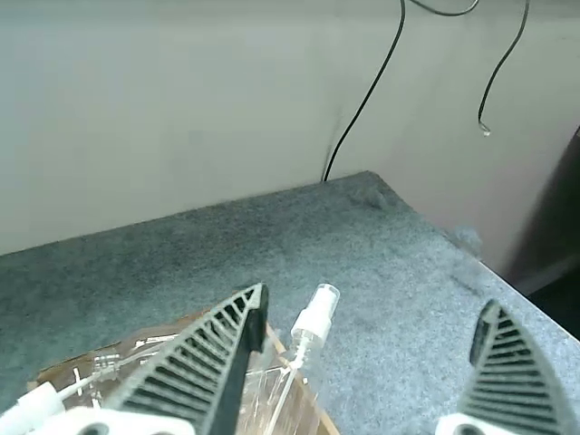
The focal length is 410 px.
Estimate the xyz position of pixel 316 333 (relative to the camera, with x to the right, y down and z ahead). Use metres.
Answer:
(0.010, 0.074, 0.260)

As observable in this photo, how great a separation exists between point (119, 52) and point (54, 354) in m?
0.251

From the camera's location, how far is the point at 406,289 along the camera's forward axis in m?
0.410

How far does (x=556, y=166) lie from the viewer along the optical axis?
0.897 metres

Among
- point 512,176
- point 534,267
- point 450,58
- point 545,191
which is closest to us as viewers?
point 450,58

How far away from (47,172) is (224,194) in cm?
18.1

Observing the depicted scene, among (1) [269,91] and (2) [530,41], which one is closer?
(1) [269,91]

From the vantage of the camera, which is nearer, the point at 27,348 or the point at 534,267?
the point at 27,348

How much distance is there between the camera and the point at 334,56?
17.73 inches

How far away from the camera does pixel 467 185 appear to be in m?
0.756

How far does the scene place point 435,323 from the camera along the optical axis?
1.243ft

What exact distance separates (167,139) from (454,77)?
397mm

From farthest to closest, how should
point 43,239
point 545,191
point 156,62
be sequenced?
point 545,191, point 43,239, point 156,62

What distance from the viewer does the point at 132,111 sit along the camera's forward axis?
38.0 cm

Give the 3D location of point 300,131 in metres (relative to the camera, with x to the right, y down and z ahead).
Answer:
(0.000, -0.104, 0.490)

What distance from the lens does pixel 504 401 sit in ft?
0.270

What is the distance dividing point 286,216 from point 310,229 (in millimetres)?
36

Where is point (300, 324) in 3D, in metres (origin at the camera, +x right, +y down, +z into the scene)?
(0.000, 0.069, 0.265)

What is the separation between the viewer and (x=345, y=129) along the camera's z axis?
0.524 metres

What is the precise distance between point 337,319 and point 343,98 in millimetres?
266

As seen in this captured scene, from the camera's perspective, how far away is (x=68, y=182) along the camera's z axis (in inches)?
15.32

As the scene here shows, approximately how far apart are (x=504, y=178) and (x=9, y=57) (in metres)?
0.803

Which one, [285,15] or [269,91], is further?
[269,91]
